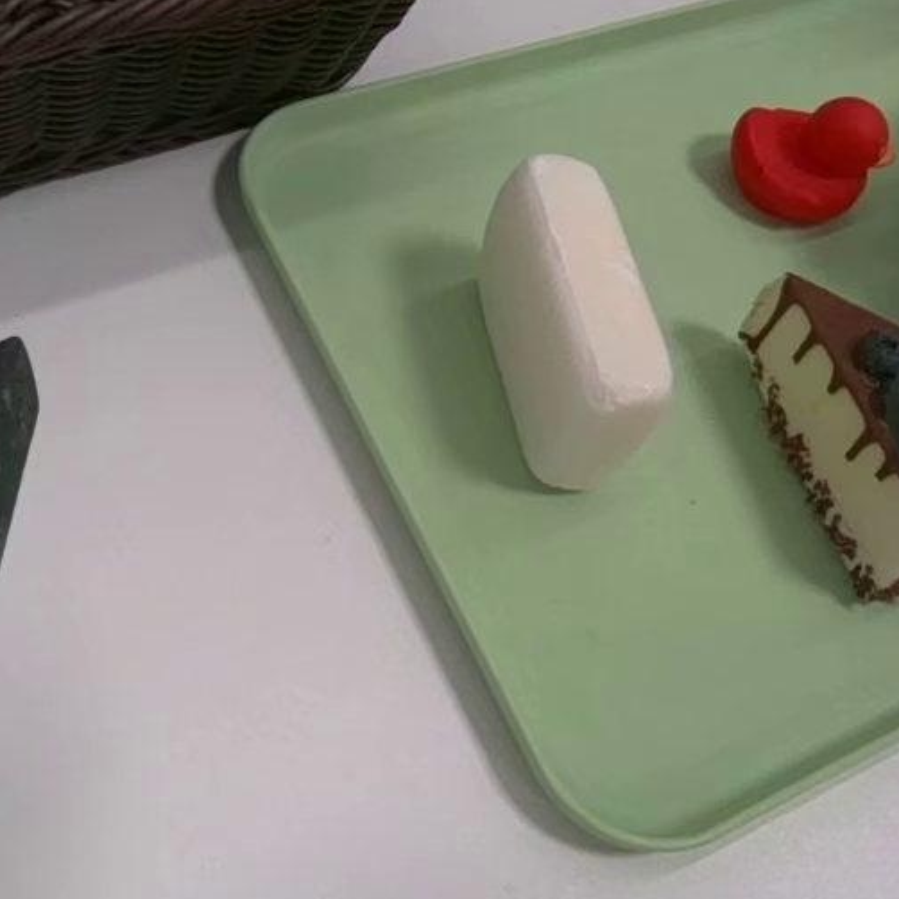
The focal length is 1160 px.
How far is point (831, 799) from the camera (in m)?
0.315
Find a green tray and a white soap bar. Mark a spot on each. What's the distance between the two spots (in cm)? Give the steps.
Green tray: pixel (701, 681), depth: about 32.5 cm
White soap bar: pixel (565, 299), depth: about 31.4 cm
Difference in the image plane: about 11.4 cm
Depth difference = 32.5 - 31.4 = 1.1 cm
Total distance = sqrt(difference in the image plane^2 + depth difference^2) = sqrt(11.4^2 + 1.1^2) = 11.5 cm
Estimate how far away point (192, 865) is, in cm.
28.7
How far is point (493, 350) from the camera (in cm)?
37.3
